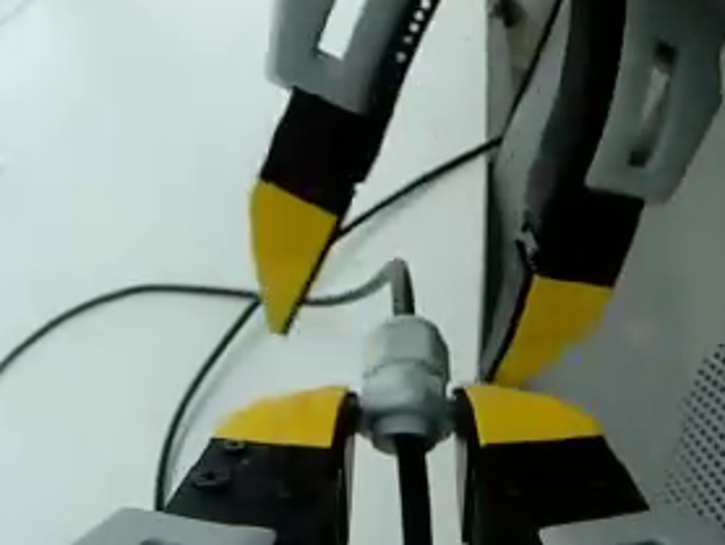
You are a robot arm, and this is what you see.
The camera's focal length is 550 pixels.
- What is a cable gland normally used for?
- Securing and sealing a cable where it enters an enclosure.
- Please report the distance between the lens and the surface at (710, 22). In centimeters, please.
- 8.1 centimeters
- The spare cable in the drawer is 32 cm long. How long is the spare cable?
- 32 cm.
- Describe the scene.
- Two pairs of yellow-tipped black gripper fingers are seen over a white surface. The pair at the bottom holds a grey cable gland with a cable running through it. More dark cable lies across the surface, and there is a perforated grey panel at the lower right.
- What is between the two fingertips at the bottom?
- It is a grey cable gland with a cable through it.
